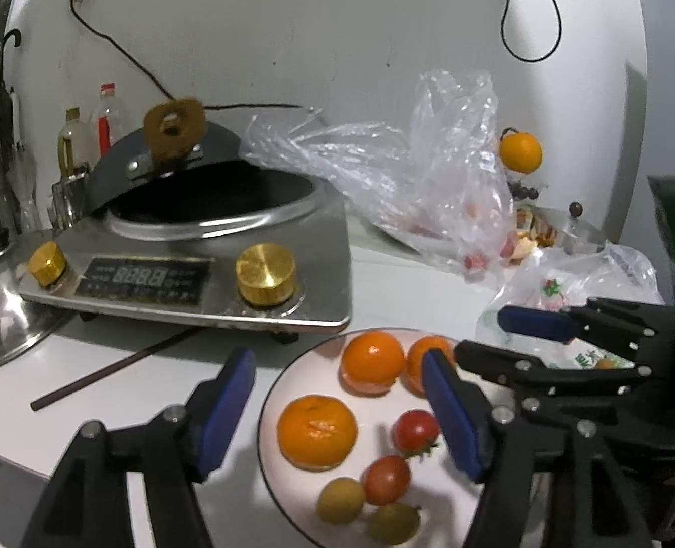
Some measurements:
<question>is point (557, 245) closer than 30 cm to the camera
Write 1 for yes and 0 for no.</question>
<answer>0</answer>
<question>What's the range from the camera to point (489, 167), in centimetres? Digits only.</question>
<answer>38</answer>
<question>Work out which of point (320, 427) and the induction cooker located at (286, 231) is closer to the camera.</question>
<answer>point (320, 427)</answer>
